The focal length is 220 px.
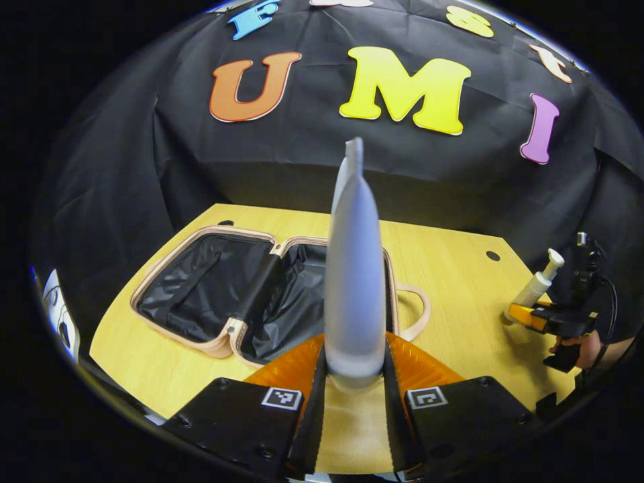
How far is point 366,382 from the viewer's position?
3.70 inches

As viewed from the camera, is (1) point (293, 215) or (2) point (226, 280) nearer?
(2) point (226, 280)

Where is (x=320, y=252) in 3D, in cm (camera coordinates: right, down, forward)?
(-0.4, 2.5, 42.3)

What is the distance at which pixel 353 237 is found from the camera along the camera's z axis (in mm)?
91

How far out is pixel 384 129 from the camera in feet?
1.504

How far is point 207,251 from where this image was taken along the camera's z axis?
1.392 ft

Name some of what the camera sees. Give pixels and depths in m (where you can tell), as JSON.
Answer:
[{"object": "table", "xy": [467, 295], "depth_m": 0.361}, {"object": "loop handle", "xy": [419, 312]}, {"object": "case", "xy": [212, 295], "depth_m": 0.330}, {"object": "white tube", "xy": [353, 282], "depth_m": 0.090}]

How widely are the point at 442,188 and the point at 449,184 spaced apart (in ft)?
0.083

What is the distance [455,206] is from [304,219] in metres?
0.459

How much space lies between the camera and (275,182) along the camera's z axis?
2.003 feet

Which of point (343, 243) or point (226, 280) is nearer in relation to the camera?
point (343, 243)

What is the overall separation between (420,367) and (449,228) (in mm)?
632

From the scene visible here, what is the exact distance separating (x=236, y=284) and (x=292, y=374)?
30.0 centimetres

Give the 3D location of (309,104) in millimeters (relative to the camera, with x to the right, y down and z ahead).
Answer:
(-52, -408, 452)

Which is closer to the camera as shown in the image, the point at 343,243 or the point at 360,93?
the point at 343,243

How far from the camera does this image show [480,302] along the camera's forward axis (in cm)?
34.0

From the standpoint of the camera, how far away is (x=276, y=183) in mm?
611

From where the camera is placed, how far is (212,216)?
2.087 ft
